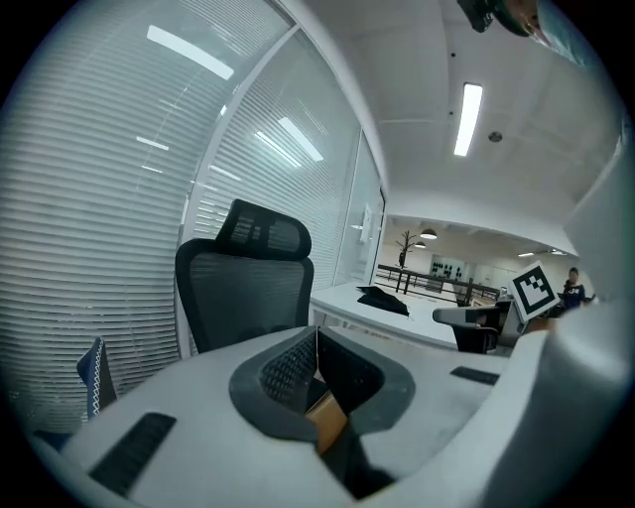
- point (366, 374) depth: 0.06 m.
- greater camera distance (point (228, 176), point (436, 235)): Point (436, 235).
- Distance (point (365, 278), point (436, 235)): 2.85 m.
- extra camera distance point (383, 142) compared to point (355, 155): 0.81 m.
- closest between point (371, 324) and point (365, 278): Point (371, 324).
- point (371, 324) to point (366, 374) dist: 0.75 m.
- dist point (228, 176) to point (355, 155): 1.29 m.
